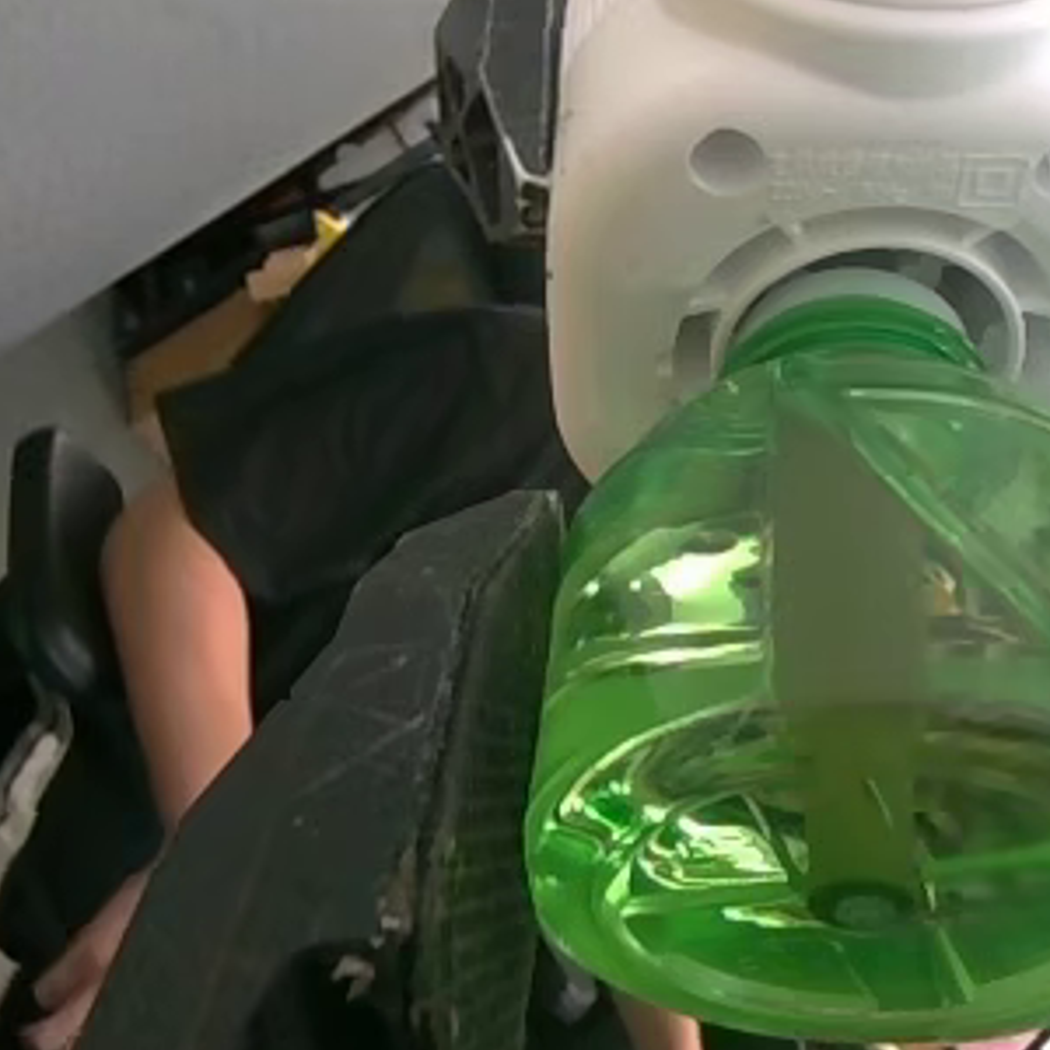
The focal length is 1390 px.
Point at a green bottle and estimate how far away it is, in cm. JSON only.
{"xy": [866, 789], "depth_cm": 8.7}
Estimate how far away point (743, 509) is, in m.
0.10
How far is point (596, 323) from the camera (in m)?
0.11
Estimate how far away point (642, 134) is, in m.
0.10
